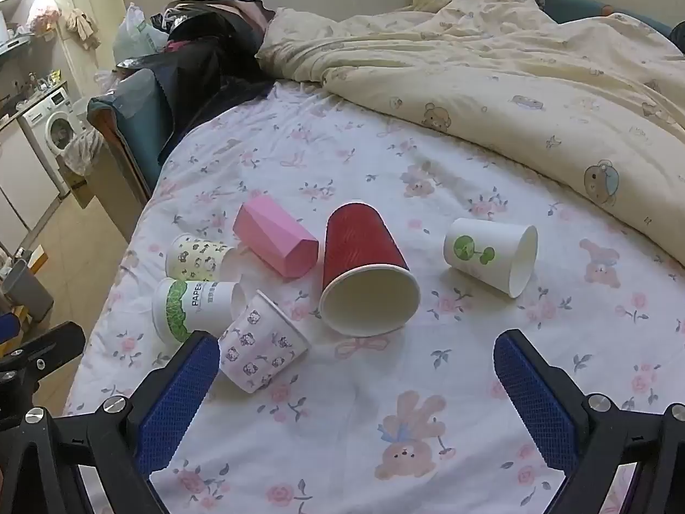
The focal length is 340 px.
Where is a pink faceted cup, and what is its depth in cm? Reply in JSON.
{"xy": [274, 237], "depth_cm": 34.9}
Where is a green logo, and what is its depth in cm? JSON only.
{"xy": [491, 257], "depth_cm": 28.4}
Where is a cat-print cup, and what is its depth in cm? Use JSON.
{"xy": [260, 343], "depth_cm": 25.0}
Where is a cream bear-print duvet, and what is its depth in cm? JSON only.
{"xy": [559, 93], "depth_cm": 46.4}
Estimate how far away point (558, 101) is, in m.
0.44
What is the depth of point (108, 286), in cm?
110.4
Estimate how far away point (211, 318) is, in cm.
28.1
